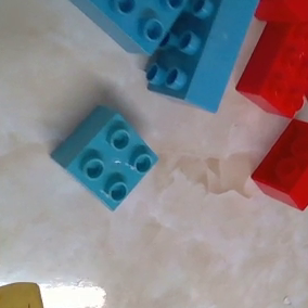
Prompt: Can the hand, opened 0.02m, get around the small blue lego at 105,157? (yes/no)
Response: no

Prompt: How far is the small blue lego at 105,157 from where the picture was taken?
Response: about 178mm

